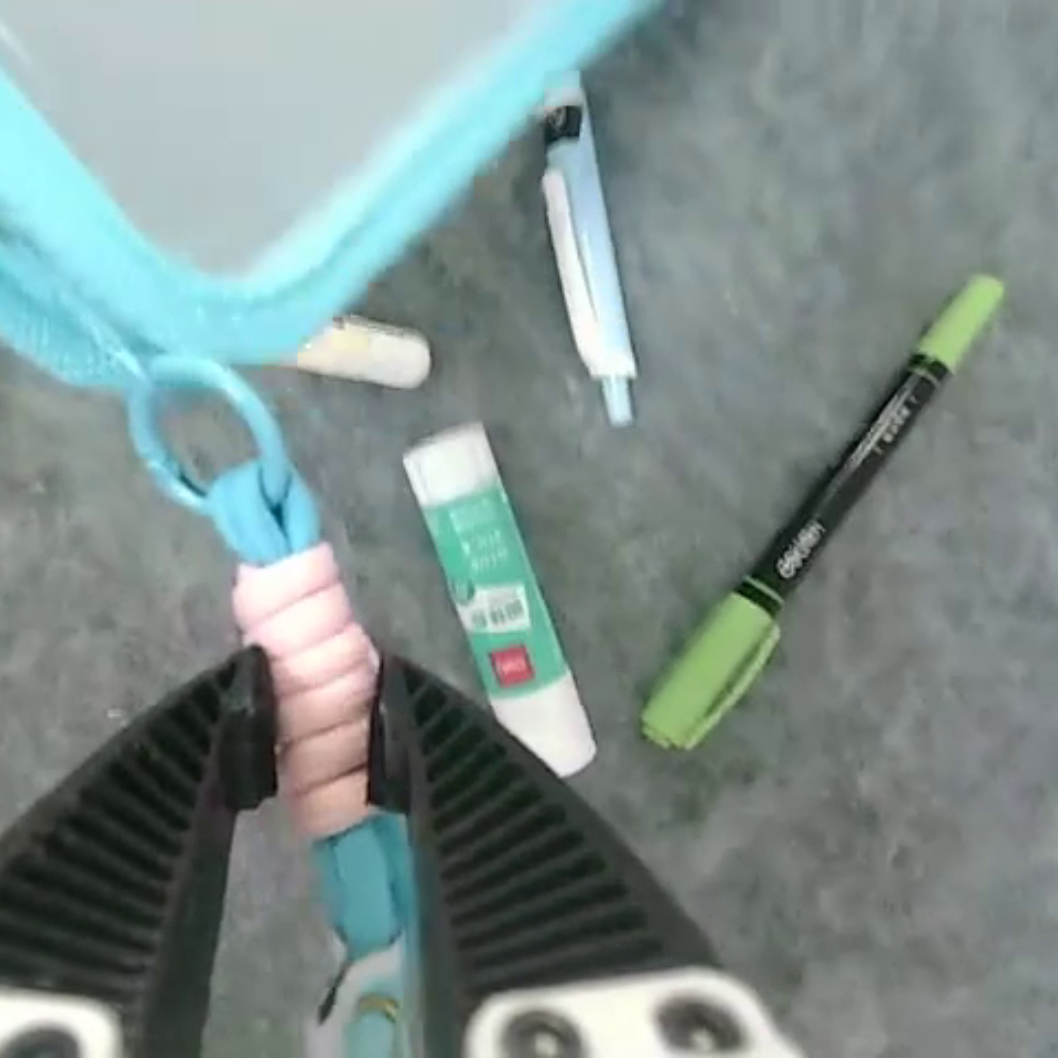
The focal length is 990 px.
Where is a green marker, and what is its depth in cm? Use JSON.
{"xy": [821, 519], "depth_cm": 24.8}
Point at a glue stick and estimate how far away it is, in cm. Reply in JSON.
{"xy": [499, 598], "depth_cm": 22.9}
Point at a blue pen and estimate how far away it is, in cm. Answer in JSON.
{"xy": [587, 245], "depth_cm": 22.7}
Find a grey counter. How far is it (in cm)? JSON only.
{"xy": [920, 884], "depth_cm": 26.7}
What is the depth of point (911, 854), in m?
0.266
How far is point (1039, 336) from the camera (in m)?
0.258
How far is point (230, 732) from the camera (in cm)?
11.7
